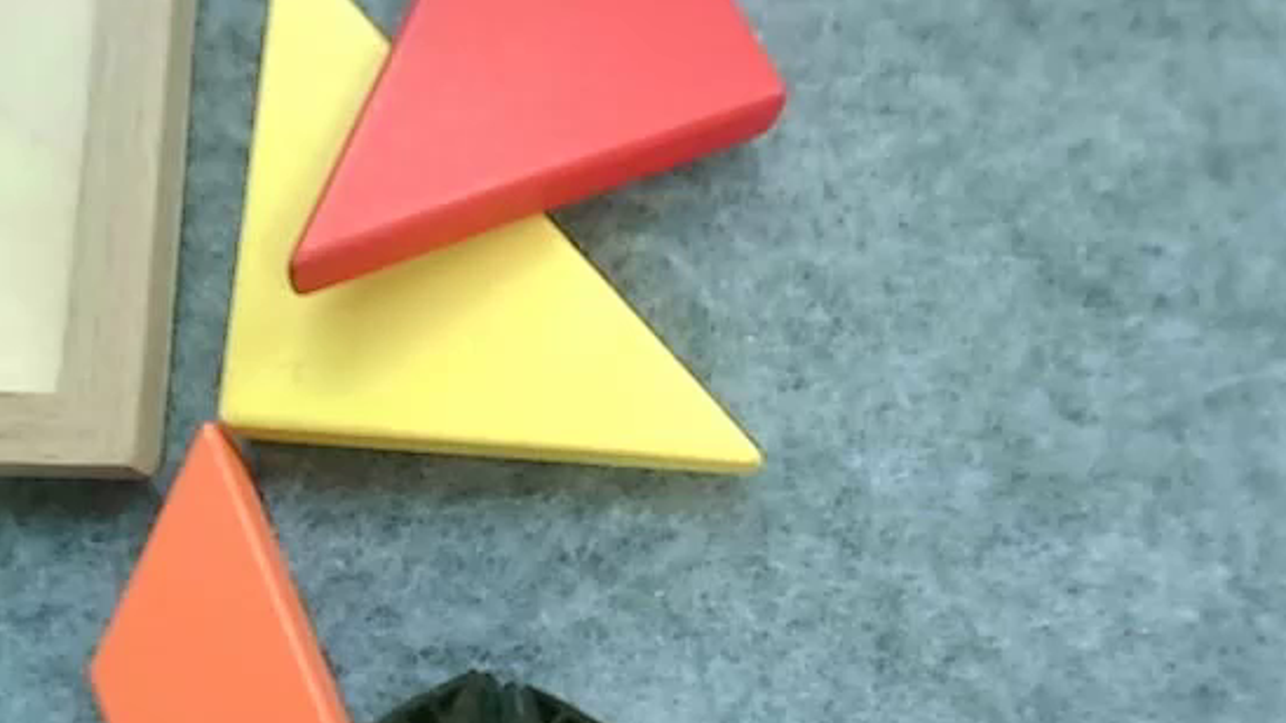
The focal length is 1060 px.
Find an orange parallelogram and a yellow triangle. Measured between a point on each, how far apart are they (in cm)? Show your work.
Orange parallelogram: at (214, 649), depth ≈ 12.8 cm
Yellow triangle: at (472, 350), depth ≈ 13.5 cm
Gap across the image ≈ 4.8 cm
Depth gap = 13.5 − 12.8 = 0.7 cm
Straight-line distance = √(gap across the image² + depth gap²) = √(4.8² + 0.7²) = 4.9 cm
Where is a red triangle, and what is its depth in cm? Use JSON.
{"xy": [531, 85], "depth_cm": 13.2}
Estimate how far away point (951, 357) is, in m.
0.143
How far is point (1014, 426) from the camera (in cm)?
14.2
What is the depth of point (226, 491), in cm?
13.0
